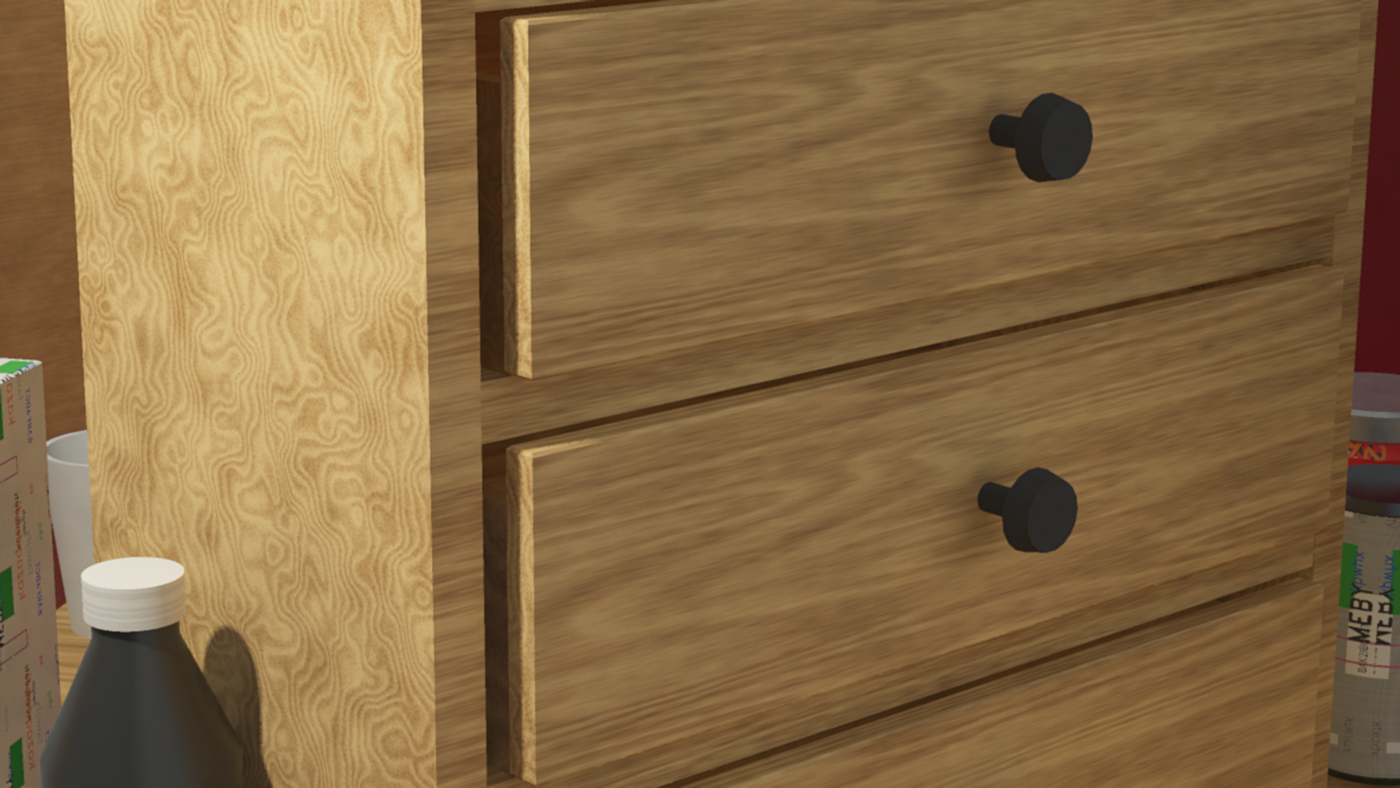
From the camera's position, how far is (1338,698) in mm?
1170

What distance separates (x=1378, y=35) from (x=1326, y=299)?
1.813 ft

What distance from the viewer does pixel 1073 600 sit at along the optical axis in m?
0.959

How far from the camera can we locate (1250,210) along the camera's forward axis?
983 mm

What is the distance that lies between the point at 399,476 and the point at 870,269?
165mm

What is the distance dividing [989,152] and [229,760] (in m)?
0.299

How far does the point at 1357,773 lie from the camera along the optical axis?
3.844ft

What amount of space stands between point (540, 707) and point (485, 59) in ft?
0.907

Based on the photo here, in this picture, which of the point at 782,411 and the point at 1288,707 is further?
the point at 1288,707

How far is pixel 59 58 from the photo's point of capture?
4.380 metres

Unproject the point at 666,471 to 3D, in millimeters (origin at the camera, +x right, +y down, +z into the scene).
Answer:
(-10, 22, 821)

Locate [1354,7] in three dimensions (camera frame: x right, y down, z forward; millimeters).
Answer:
(231, -136, 1000)

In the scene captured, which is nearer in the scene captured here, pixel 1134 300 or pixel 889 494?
pixel 889 494

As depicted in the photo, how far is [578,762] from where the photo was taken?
820mm

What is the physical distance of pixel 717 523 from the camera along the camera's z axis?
83.9 cm

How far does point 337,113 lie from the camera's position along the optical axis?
2.565 feet

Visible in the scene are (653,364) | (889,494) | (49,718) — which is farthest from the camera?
(49,718)

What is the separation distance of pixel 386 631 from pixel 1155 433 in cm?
30.0

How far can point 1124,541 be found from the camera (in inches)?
38.24

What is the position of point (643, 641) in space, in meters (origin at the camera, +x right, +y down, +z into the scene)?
(-0.017, 0.072, 0.828)

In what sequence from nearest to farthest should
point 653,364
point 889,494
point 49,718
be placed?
point 653,364 → point 889,494 → point 49,718

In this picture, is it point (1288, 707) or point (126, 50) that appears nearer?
point (126, 50)

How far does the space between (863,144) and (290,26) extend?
0.575ft
